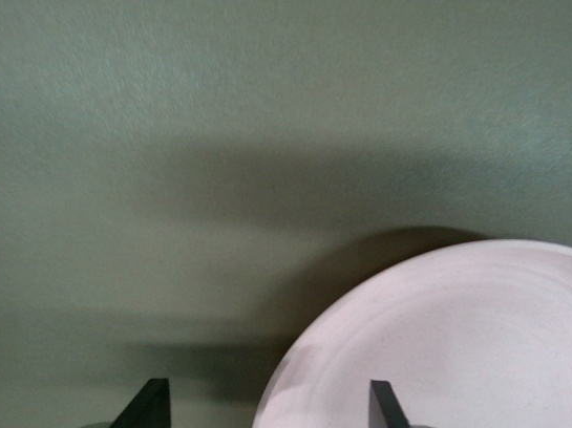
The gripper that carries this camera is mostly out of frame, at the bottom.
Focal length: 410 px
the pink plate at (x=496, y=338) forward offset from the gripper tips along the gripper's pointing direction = 11 mm
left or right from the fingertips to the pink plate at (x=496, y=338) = Right
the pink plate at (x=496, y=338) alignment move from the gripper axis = Right 97 mm and up 26 mm
